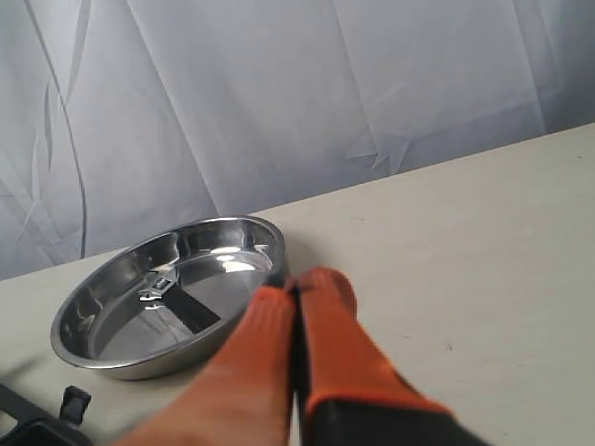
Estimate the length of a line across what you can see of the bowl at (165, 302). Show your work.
Actual span ≈ 21.8 cm
Edge pixels: (58, 354), (284, 248)
Span in pixels = √((284 − 58)² + (354 − 248)²) = 250 px
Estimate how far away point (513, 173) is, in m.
0.601
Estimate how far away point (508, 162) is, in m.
0.625
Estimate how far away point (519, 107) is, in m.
0.711
